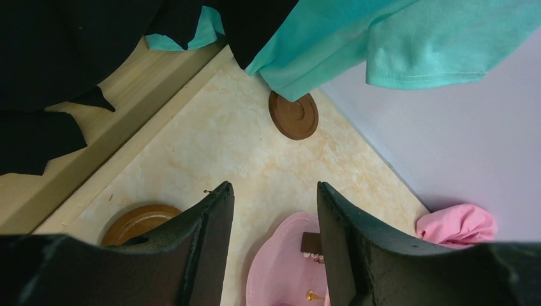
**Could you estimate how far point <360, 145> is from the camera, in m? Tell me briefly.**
Point <360, 145> appears at a camera distance of 0.614 m.

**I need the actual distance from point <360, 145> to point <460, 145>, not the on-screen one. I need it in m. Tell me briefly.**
A straight line from point <360, 145> to point <460, 145> would be 0.204 m long.

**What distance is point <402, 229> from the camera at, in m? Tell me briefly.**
Measured from the camera, point <402, 229> is 0.632 m away.

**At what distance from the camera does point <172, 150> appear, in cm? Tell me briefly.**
In this image, the depth of point <172, 150> is roughly 36.4 cm.

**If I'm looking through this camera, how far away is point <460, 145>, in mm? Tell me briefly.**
Point <460, 145> sits 574 mm from the camera.

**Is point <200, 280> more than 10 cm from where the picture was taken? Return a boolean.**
false

